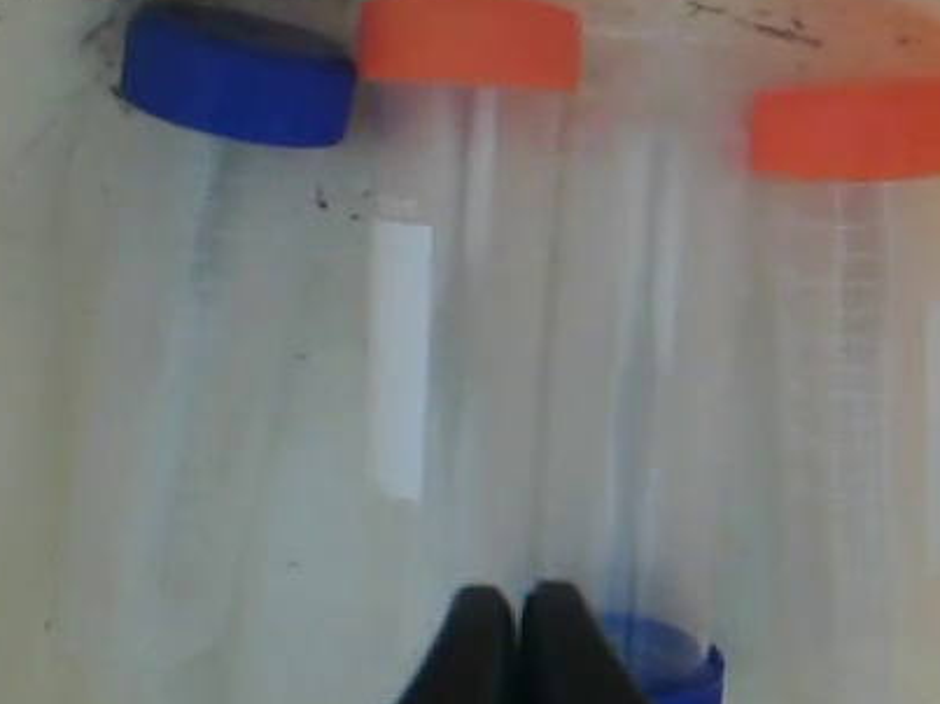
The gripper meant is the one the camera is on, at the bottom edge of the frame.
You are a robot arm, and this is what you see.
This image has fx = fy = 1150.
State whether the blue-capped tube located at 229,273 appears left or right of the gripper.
left
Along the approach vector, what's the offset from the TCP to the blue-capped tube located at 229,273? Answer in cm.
9.1
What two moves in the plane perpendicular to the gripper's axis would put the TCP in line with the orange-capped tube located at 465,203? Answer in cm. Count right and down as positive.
[-0.9, -3.0]
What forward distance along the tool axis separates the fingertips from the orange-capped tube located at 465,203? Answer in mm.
92
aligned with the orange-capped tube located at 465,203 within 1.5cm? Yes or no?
No.
